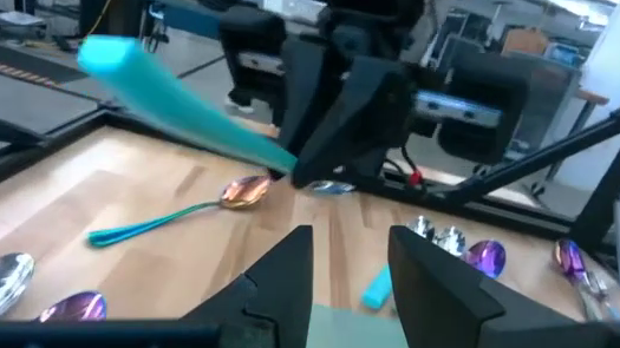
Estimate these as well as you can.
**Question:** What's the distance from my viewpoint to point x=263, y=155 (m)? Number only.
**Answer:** 0.15

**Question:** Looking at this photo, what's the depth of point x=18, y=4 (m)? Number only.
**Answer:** 3.59

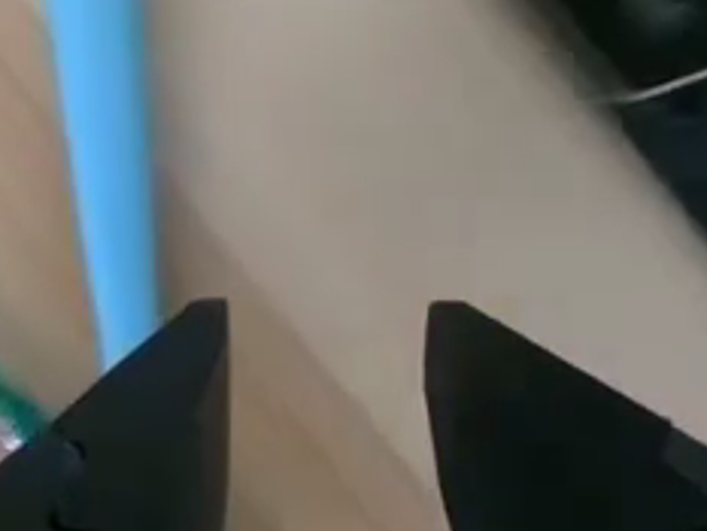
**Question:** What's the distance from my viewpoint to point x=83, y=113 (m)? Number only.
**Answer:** 0.14

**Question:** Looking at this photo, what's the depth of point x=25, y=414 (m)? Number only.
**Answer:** 0.15

